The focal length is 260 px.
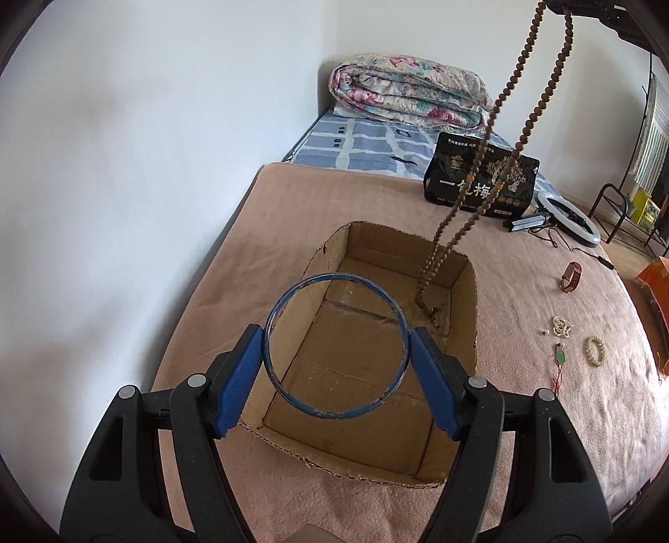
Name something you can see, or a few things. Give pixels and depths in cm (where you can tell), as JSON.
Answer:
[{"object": "necklace", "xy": [498, 105]}, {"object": "cream bead bracelet", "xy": [595, 351]}, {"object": "green pendant", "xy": [559, 357]}, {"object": "brown watch", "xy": [571, 278]}, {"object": "black snack bag", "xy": [481, 180], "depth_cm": 42.5}, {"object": "ring light", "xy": [571, 222]}]

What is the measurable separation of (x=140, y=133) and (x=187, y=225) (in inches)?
5.75

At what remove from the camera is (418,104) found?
35.71 inches

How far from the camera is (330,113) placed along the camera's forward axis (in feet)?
3.342

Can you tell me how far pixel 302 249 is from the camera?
369 mm

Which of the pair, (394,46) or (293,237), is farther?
(394,46)

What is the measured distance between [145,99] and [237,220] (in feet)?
0.844

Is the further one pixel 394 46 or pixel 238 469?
pixel 394 46

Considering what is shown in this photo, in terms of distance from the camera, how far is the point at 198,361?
0.236 metres

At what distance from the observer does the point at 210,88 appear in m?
0.266

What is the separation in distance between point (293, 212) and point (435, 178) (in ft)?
0.890

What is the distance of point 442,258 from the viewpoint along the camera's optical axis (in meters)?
0.287

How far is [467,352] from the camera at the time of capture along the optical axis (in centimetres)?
21.0

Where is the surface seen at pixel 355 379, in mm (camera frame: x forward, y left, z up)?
(235, -20, -114)

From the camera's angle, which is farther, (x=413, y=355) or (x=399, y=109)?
(x=399, y=109)

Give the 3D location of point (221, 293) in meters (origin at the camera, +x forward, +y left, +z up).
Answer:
(0.302, 0.144, -0.037)

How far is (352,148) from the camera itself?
70.8cm

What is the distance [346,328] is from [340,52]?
152.0cm
